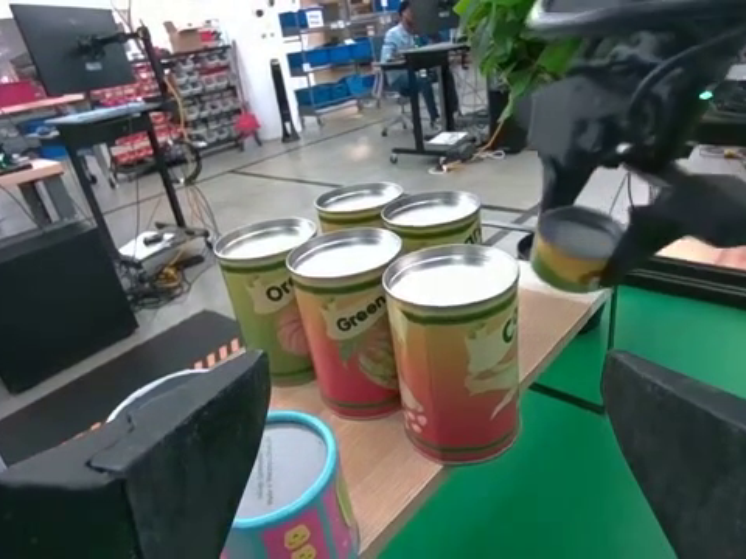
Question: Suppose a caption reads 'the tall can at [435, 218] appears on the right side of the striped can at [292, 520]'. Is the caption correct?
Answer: Yes

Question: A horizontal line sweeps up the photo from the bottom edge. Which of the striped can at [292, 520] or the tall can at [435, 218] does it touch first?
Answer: The striped can

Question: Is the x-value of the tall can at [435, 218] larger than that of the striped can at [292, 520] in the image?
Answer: Yes

